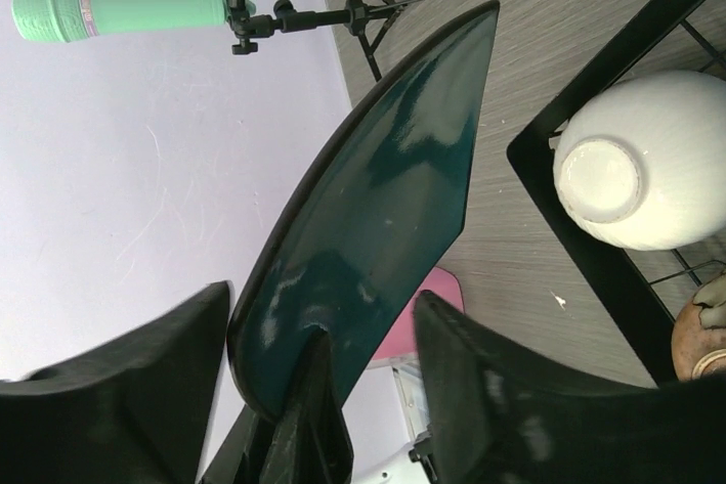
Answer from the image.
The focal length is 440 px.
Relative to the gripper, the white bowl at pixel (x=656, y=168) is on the right.
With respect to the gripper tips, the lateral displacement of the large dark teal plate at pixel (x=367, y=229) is 0.7 in to the right.
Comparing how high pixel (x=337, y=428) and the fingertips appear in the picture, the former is lower.
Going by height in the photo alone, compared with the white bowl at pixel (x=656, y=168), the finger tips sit lower.
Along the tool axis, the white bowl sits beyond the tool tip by 4.4 in.
